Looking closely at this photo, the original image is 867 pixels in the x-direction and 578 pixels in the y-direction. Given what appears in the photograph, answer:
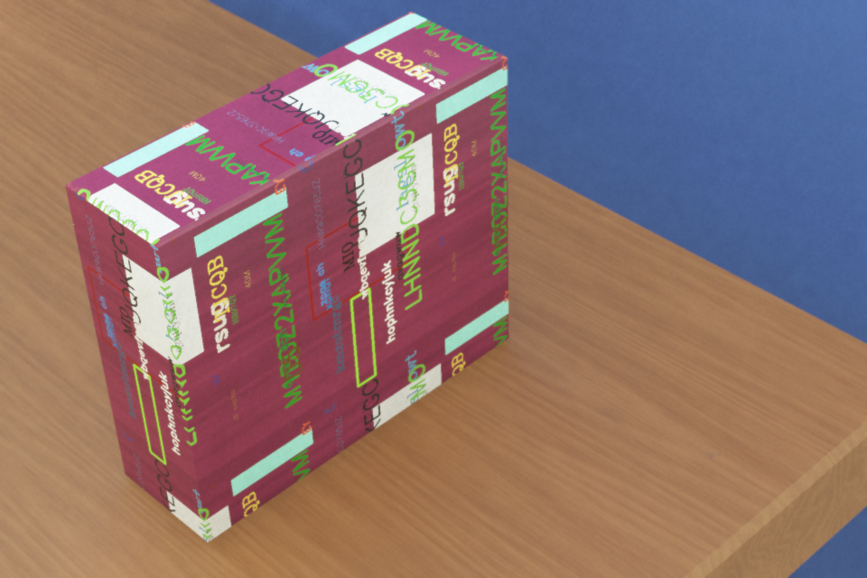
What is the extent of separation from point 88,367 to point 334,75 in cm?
9.9

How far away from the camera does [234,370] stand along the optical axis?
1.044ft

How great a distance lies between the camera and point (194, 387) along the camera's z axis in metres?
0.312

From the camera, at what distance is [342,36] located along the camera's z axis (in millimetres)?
580

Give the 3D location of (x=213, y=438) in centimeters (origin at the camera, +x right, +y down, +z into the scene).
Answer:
(-4.3, 2.9, 32.3)

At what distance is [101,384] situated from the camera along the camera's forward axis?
377 mm

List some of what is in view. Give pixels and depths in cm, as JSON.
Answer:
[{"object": "box", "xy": [299, 265], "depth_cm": 31.9}]

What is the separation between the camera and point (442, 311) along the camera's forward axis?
1.179ft

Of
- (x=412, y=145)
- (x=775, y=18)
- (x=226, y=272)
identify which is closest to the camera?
(x=226, y=272)

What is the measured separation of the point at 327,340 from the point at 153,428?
3.9cm

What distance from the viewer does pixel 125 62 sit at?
19.36 inches

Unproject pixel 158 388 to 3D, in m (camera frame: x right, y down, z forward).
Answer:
(-0.053, 0.019, 0.318)

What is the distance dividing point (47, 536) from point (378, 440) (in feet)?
0.239

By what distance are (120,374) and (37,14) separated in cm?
22.4

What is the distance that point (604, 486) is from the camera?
0.346 metres

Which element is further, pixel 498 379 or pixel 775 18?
pixel 775 18

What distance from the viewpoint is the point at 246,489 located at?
13.27 inches

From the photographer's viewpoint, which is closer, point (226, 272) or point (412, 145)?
point (226, 272)
